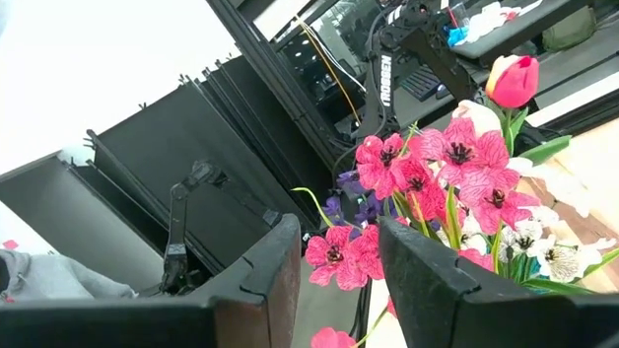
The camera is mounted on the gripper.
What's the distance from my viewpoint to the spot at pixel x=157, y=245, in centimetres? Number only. 272.0
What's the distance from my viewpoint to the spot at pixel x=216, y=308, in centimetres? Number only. 3.6
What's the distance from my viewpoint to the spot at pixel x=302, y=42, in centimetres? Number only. 356.3
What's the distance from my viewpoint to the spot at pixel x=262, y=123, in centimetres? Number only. 297.6
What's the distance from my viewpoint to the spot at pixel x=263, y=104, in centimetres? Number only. 300.8
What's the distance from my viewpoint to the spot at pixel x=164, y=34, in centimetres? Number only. 295.4
